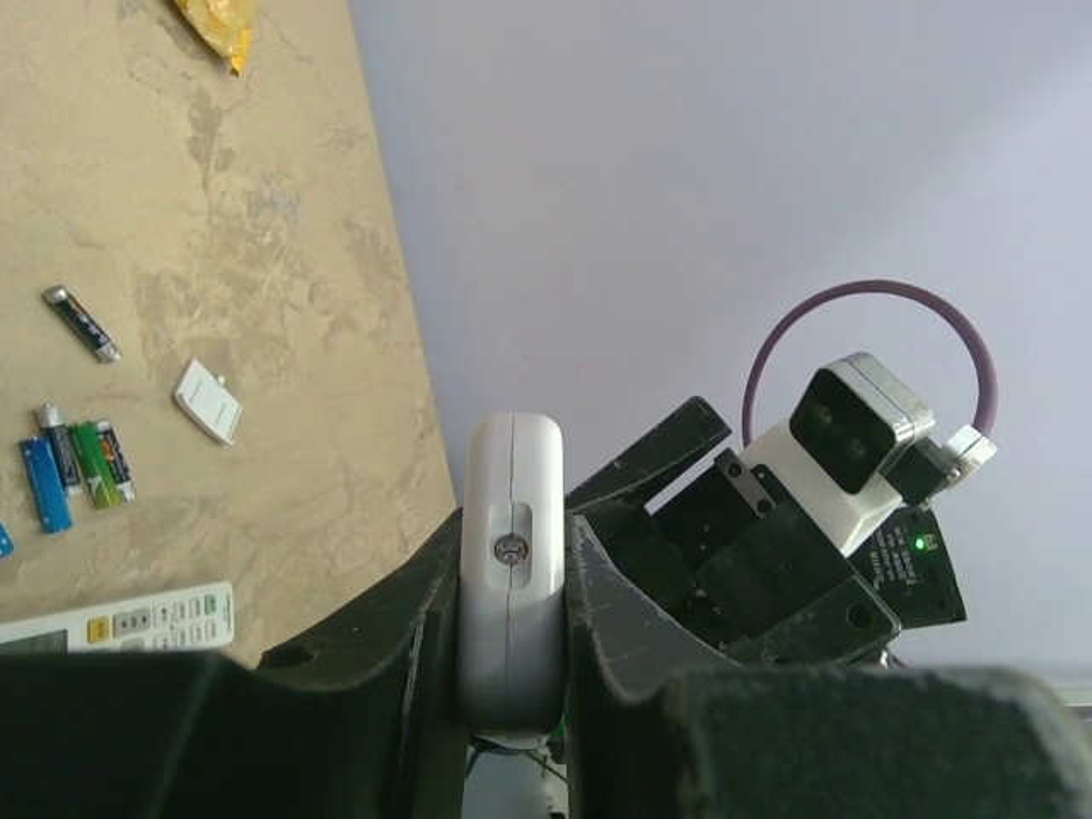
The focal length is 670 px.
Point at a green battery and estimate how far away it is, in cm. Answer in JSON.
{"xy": [86, 435], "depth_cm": 31.3}
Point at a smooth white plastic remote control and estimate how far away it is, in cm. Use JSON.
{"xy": [188, 618], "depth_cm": 34.3}
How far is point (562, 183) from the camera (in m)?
0.722
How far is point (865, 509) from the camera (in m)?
0.255
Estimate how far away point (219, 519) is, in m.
0.402
